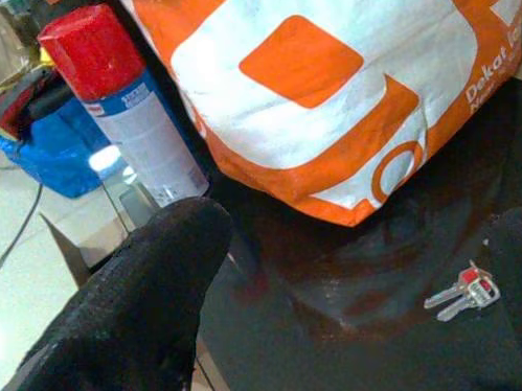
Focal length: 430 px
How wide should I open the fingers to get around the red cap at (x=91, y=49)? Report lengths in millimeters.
Best guess: 60 millimeters.
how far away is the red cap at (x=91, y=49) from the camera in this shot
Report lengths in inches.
I'd say 12.5 inches.
